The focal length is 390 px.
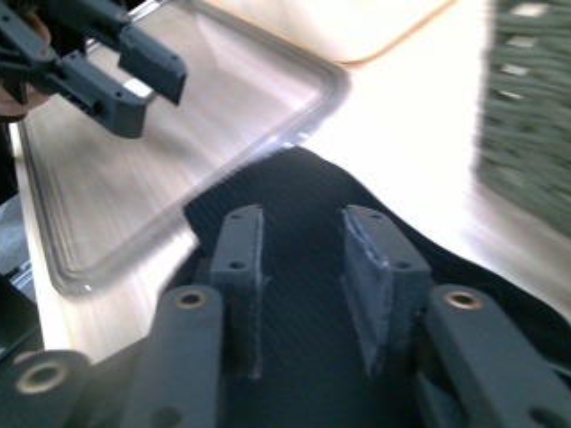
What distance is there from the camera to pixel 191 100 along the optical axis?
0.893 ft

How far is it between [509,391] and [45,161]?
1.077 feet

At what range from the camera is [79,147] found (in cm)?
28.8

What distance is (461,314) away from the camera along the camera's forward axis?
0.218 feet

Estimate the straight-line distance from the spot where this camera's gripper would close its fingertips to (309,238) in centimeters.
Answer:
5.3

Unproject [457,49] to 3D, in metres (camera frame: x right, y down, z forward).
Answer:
(0.094, -0.090, 0.214)

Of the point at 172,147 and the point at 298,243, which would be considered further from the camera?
the point at 172,147

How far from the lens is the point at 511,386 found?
5.2cm

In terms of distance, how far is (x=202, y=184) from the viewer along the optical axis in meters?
0.218

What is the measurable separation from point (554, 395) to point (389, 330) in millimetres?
27

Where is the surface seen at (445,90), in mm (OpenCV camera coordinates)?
(81, -63, 199)

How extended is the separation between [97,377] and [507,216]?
0.148m

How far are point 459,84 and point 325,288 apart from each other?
129mm

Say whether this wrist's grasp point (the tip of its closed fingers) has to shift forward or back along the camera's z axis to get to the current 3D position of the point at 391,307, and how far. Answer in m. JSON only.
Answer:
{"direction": "back", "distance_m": 0.039}

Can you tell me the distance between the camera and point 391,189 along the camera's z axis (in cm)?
17.5

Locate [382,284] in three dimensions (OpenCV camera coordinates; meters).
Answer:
(0.019, 0.014, 0.075)

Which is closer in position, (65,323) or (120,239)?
(65,323)

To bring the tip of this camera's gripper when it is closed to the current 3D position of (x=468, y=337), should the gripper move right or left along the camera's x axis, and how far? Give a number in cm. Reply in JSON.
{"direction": "right", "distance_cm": 2.4}

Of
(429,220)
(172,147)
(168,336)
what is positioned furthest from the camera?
(172,147)

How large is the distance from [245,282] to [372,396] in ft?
0.189

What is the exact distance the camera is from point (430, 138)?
0.184 meters

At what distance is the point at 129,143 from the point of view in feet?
0.877

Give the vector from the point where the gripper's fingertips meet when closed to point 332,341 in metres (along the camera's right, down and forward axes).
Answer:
(0.011, 0.035, 0.014)

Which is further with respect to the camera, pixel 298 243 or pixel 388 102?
pixel 388 102

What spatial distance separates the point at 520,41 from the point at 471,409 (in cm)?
10.0

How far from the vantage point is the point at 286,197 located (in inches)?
7.01

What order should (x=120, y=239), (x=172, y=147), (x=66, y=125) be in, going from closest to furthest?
(x=120, y=239) → (x=172, y=147) → (x=66, y=125)
